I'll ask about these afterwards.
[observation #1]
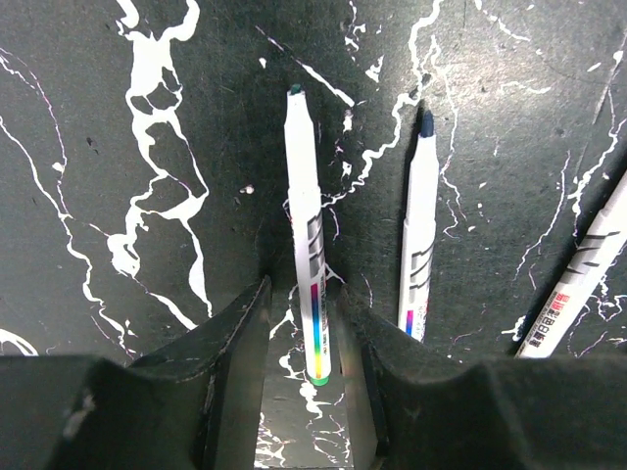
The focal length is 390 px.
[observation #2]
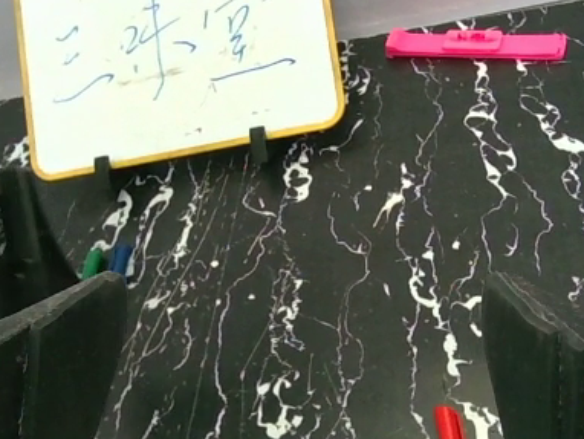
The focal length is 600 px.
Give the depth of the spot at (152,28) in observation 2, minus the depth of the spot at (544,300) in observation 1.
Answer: 39.9 centimetres
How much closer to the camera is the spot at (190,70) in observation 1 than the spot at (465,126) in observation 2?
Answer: 38.4 centimetres
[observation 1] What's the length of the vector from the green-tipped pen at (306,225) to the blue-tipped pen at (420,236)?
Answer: Approximately 3.7 centimetres
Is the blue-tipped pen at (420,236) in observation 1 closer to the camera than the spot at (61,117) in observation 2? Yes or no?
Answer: Yes
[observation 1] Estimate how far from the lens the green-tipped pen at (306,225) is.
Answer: Approximately 12.6 centimetres
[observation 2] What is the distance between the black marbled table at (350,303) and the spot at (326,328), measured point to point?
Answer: Approximately 2.4 centimetres
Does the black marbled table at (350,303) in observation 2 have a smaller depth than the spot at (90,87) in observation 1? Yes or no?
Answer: No
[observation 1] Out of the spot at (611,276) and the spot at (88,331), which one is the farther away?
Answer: The spot at (88,331)
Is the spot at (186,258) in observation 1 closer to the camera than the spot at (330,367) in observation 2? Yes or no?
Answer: Yes
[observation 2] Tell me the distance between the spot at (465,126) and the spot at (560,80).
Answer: Approximately 8.9 centimetres
